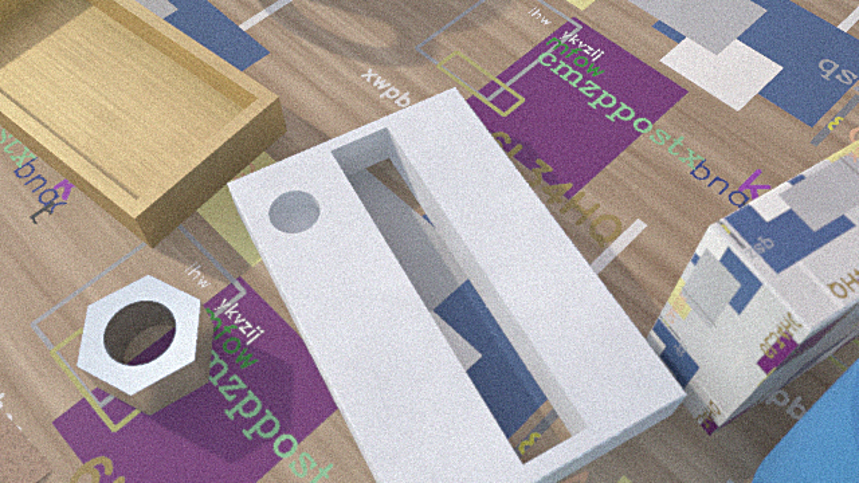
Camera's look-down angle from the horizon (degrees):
59 degrees
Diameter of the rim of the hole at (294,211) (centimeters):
1.9 cm
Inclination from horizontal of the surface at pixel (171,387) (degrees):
90 degrees
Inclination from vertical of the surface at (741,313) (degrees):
0 degrees
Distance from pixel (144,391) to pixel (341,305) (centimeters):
7.0 cm
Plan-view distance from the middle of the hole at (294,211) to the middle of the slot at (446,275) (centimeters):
6.2 cm
